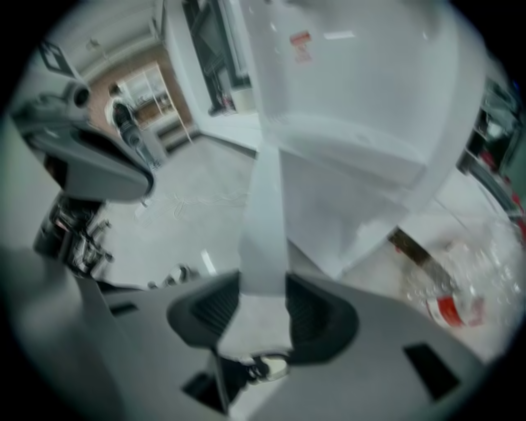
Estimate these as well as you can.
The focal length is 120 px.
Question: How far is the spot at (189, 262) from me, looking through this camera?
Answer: About 538 millimeters.

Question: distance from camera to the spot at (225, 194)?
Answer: About 802 millimeters.

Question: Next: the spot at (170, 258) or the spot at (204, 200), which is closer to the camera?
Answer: The spot at (170, 258).

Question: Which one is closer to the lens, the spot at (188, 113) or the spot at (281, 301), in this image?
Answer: The spot at (281, 301).

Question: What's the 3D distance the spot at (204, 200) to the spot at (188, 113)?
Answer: About 2774 millimeters.

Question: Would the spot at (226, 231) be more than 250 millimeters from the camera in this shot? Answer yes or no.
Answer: Yes.

